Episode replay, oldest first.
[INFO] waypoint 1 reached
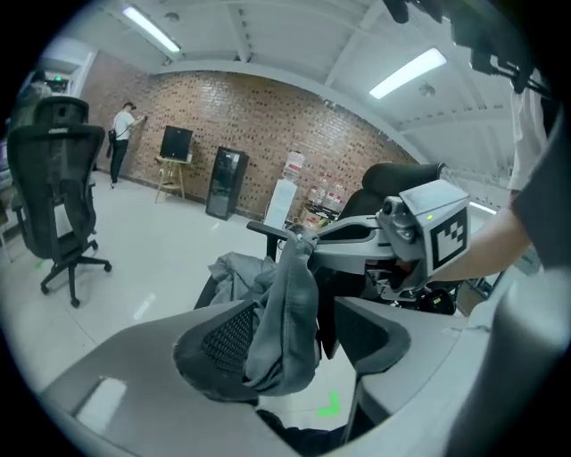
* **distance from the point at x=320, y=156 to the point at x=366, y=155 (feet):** 2.9
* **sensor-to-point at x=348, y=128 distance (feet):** 6.3
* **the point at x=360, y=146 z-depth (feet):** 6.7
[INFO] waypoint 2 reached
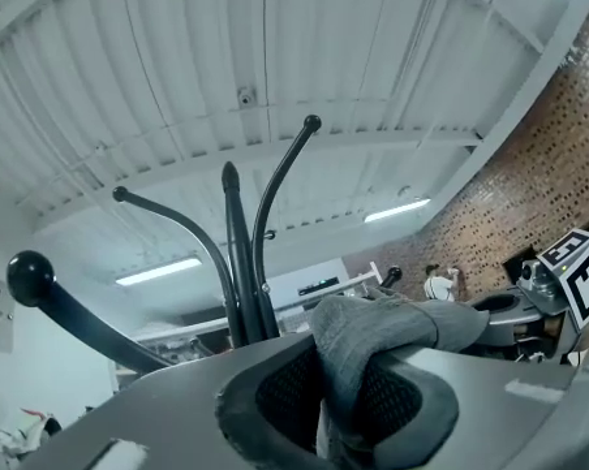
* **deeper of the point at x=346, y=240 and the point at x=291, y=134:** point at x=346, y=240
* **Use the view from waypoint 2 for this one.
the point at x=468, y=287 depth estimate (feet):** 8.6
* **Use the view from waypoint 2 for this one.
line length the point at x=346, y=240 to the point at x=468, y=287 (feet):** 7.8
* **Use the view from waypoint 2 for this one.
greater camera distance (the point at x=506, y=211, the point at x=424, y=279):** point at x=424, y=279
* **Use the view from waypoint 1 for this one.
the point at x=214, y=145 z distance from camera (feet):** 6.2
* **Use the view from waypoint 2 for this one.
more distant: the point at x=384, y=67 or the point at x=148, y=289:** point at x=148, y=289
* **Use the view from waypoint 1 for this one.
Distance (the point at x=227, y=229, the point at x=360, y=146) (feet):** 8.6
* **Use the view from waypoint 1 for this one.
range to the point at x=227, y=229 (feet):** 5.9
